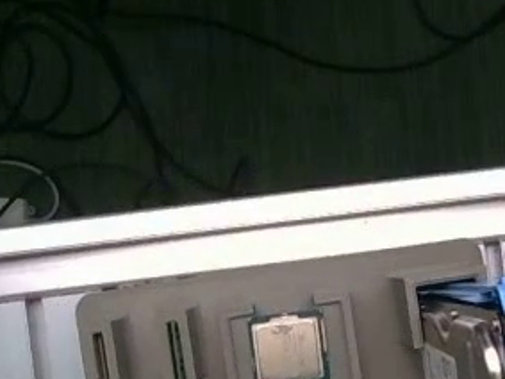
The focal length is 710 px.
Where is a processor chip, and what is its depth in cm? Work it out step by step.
Pixel: (289, 356)
Endpoints: (254, 355), (323, 348)
Span in the image = √((323 - 254)² + (355 - 348)²) = 69 px
True span ≈ 3.4 cm
Depth = focal length × true span / span in the image = 710 × 3.4 / 69 = 35.0 cm
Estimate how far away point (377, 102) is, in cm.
116.7
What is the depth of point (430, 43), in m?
1.17
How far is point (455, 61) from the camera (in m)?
1.17
